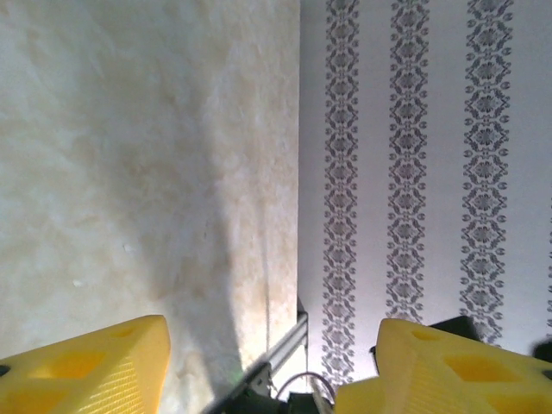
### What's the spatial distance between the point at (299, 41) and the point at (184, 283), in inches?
approx. 24.2 inches

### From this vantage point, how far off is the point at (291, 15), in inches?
approx. 25.1 inches

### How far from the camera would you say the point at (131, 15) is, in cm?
approx. 29.2 centimeters

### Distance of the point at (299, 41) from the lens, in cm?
approx. 75.2 centimeters

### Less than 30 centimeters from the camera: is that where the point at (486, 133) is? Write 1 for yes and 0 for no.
0

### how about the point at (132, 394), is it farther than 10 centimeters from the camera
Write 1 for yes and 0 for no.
0

